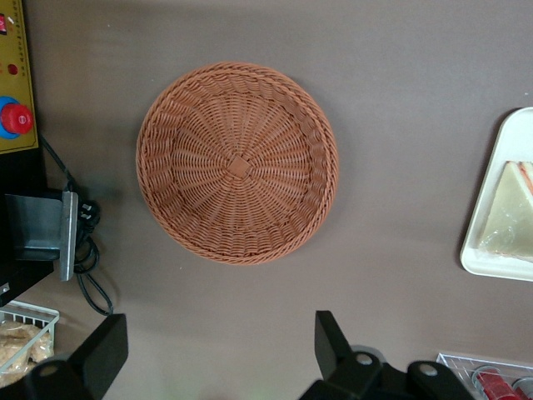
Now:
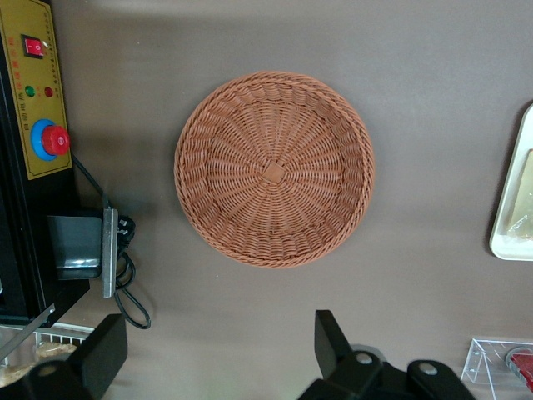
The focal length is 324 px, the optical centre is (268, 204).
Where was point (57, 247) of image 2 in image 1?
[16, 227]
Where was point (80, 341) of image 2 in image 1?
[44, 323]
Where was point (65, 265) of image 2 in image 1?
[25, 245]
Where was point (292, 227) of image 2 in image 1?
[257, 224]
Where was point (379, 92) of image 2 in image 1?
[351, 91]
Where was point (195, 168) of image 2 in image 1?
[159, 157]
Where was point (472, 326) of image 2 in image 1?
[439, 340]
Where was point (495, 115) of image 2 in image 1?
[471, 123]
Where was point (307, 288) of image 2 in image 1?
[271, 288]
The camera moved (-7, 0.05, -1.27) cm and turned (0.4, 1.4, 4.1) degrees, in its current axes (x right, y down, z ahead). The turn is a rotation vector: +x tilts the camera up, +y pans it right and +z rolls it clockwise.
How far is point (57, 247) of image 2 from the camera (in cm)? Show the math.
In image 1: (16, 227)
Lens distortion: small
Corrected for the turn = (16, 227) rotated by (-0.4, -1.4, -4.1) degrees = (5, 248)
Disparity in x = 5 − 57 = -52 px
Pixels from centre = 5 − 268 = -263 px
Depth = (focal length × move right − pixels from centre × move ahead) ÷ disparity = (324 × (-7) − (-263) × (-1.27)) ÷ (-52) = (-2268 − 334.01) ÷ (-52) = -2602.01 ÷ (-52) = 50.0 cm
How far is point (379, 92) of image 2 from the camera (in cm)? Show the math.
In image 1: (351, 91)
Lens distortion: small
Corrected for the turn = (351, 91) rotated by (-0.4, -1.4, -4.1) degrees = (334, 89)
Disparity in x = 334 − 379 = -45 px
Pixels from centre = 334 − 268 = 66 px
Depth = (focal length × move right − pixels from centre × move ahead) ÷ disparity = (324 × (-7) − 66 × (-1.27)) ÷ (-45) = (-2268 − (-83.82)) ÷ (-45) = -2184.18 ÷ (-45) = 48.5 cm
